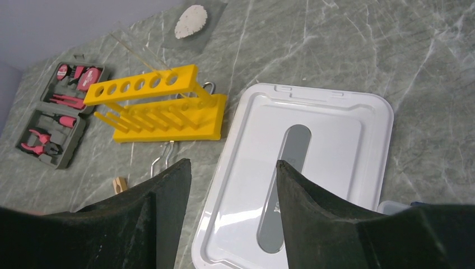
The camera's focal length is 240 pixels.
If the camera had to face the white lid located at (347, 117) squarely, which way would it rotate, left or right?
right
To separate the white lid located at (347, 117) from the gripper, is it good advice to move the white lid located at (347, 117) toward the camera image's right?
yes
